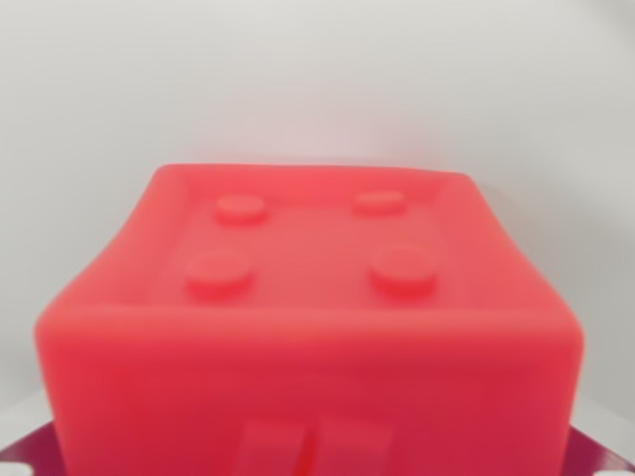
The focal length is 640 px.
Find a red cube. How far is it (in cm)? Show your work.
Position in the image: (278, 320)
Edge pixels: (39, 320), (574, 320)
Size in pixels = 574 - 39 = 535 px
Actual size ≈ 5.6 cm
Distance from the camera = focal length × actual size / size in pixels = 640 × 5.6 / 535 = 6.7 cm
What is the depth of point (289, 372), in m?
0.067
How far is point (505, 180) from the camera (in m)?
0.118
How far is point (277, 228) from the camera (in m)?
0.089
